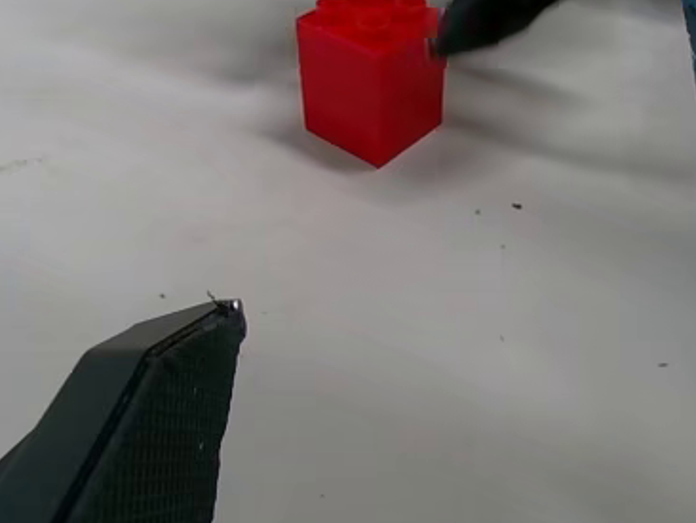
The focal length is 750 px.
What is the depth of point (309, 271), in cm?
19.4
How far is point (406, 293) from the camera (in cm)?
18.9
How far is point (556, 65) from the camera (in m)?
0.27
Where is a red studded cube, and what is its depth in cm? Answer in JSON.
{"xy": [371, 77], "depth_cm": 20.3}
